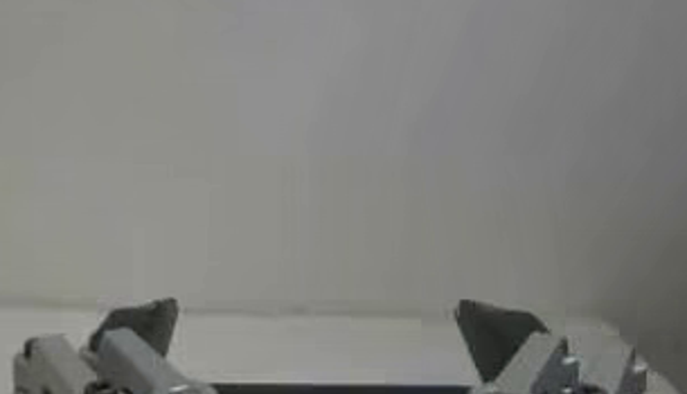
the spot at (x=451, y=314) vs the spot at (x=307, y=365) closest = the spot at (x=307, y=365)
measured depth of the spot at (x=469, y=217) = 25.2 inches
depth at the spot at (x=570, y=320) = 25.9 inches
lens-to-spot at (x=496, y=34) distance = 23.8 inches
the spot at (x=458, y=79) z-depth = 24.2 inches
